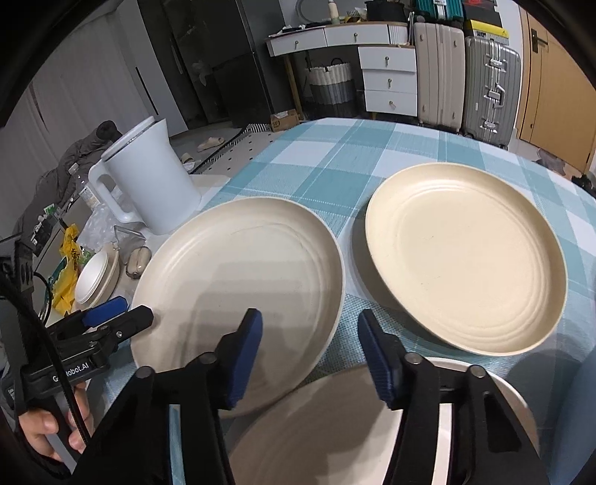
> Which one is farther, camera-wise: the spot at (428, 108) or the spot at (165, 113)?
The spot at (165, 113)
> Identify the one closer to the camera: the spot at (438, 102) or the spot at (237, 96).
The spot at (438, 102)
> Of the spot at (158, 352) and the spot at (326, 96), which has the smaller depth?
The spot at (158, 352)
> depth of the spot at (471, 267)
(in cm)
14.6 centimetres
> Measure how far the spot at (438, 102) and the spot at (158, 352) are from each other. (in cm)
157.7 centimetres
